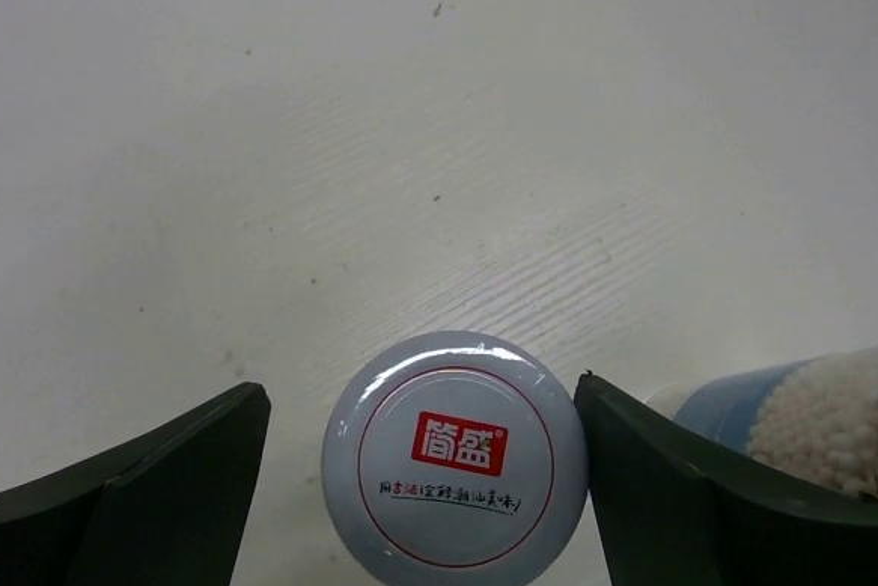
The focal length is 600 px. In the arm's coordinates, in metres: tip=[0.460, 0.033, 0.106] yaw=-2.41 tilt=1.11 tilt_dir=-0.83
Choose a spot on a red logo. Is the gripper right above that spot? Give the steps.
Red logo: at (448, 440)
Going straight down, the gripper lands at: (419, 393)
Error right in the picture: about 0.008 m
Error up in the picture: about -0.012 m
Picture right, in the arm's axes = (cos(yaw), sin(yaw)) = (cos(-2.41), sin(-2.41)) = (-0.744, -0.668)
Picture up, in the arm's axes = (-sin(yaw), cos(yaw)) = (0.668, -0.744)
Move = error right * picture right + error up * picture up = 0.008 * (-0.744, -0.668) + (-0.012) * (0.668, -0.744) = (-0.014, 0.004) m
New position = tip + move = (0.460, 0.033) + (-0.014, 0.004) = (0.446, 0.037) m
Length of the move = sqrt((-0.014)^2 + 0.004^2) = 0.015 m
Lined up (within 0.02 m)? 0.015 < 0.02, so yes
